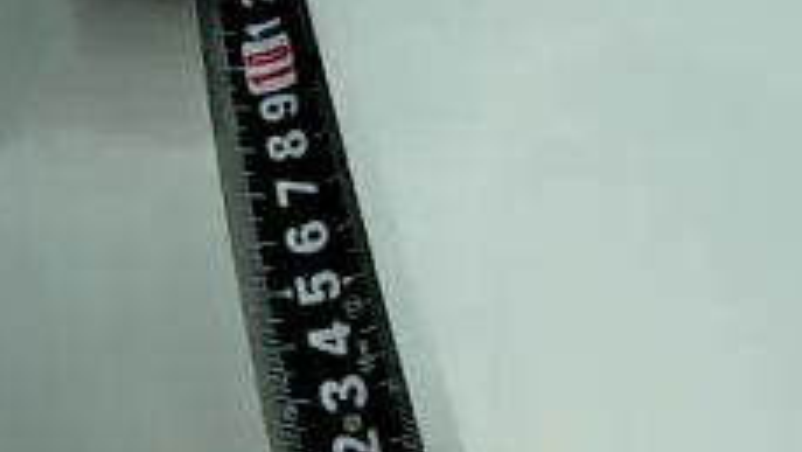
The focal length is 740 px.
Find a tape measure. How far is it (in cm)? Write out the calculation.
Location: (330, 373)
Edges: (244, 281), (369, 247)
Apparent size = √((369 - 244)² + (281 - 247)²) = 130 px
True size ≈ 2.2 cm
Depth = focal length · true size / apparent size = 740 · 2.2 / 130 = 12.5 cm
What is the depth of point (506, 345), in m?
0.134
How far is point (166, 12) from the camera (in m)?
0.172
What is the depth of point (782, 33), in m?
0.159
